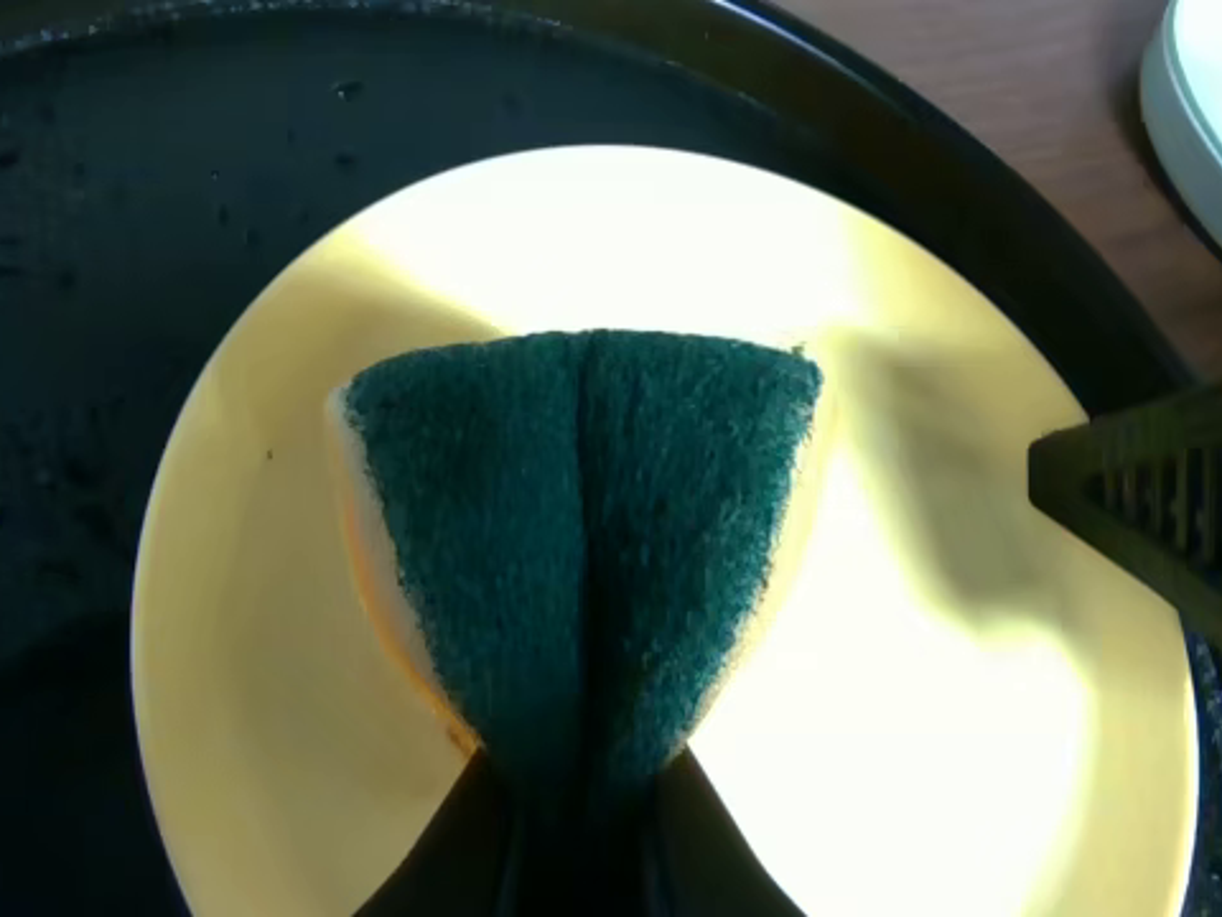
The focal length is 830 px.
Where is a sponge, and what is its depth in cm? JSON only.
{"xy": [563, 467], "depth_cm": 7.8}
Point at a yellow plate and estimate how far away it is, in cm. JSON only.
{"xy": [943, 742], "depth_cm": 16.7}
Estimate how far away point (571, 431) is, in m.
0.079
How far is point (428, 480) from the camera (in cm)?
7.9
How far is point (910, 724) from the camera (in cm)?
16.8
